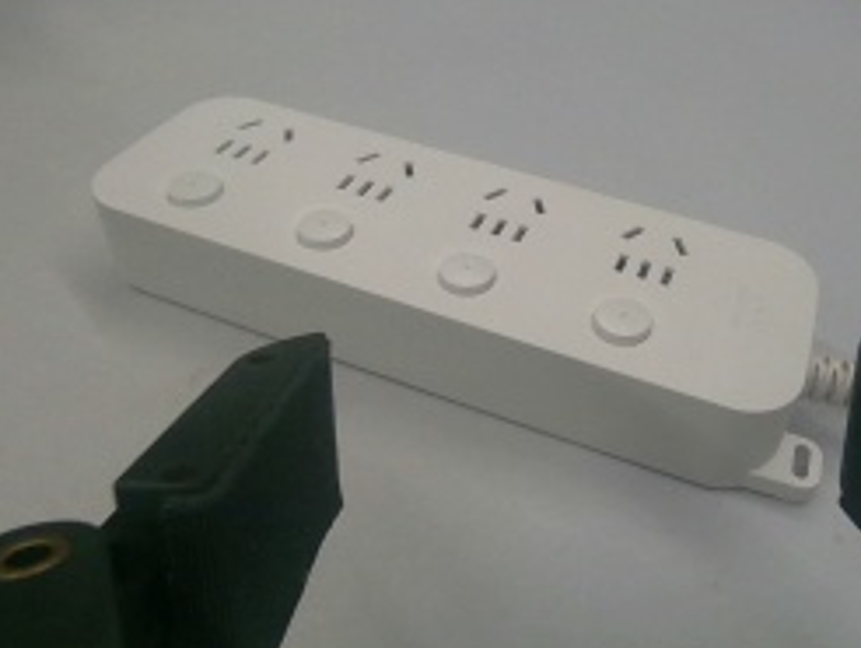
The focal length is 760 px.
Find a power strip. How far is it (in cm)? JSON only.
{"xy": [603, 320], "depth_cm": 18.7}
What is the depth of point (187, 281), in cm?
21.6
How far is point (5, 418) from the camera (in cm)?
19.4
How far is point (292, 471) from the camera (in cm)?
8.2
